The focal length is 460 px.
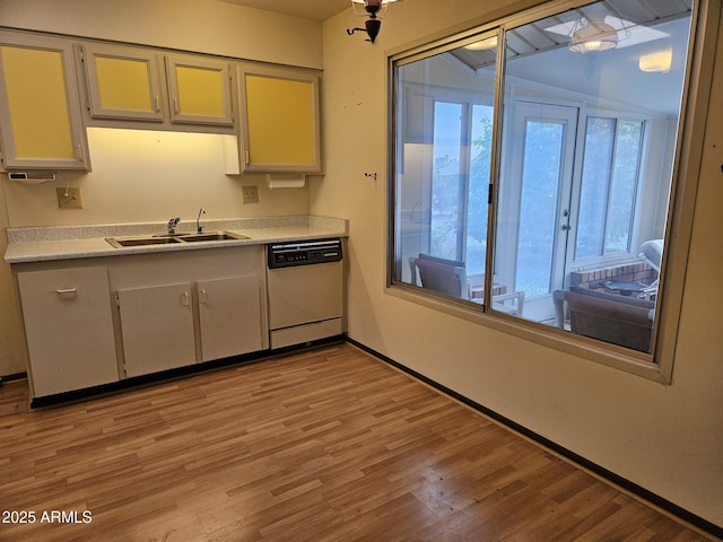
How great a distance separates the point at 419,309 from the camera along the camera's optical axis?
299cm

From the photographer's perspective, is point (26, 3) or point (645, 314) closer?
point (645, 314)

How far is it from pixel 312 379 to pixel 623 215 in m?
2.09

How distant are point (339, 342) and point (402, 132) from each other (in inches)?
69.0

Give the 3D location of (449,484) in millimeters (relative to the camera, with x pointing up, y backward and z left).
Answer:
(-943, -2008, -386)

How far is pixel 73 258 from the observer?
2.60 meters

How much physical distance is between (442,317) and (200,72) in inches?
91.4

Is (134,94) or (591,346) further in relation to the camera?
(134,94)

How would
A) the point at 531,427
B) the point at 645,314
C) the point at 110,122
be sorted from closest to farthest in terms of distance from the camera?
the point at 645,314 < the point at 531,427 < the point at 110,122

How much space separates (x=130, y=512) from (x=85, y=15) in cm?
277

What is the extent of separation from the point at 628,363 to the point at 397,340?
1602 mm

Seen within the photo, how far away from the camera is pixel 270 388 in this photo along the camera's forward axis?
9.69ft

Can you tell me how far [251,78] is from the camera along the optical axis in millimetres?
3324

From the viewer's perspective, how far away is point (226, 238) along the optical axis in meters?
3.55

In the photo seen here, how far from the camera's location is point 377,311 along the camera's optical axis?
3.39 metres

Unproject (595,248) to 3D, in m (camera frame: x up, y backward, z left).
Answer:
(0.12, -2.51, -1.29)

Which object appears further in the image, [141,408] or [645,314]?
[141,408]

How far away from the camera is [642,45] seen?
2057 millimetres

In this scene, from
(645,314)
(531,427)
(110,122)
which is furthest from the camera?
(110,122)

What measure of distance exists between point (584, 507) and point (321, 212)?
2835 mm

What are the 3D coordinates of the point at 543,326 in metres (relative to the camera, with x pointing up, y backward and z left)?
(-0.28, -2.26, -0.90)

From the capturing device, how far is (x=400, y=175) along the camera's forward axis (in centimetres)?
316

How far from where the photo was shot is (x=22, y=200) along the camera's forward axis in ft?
9.64
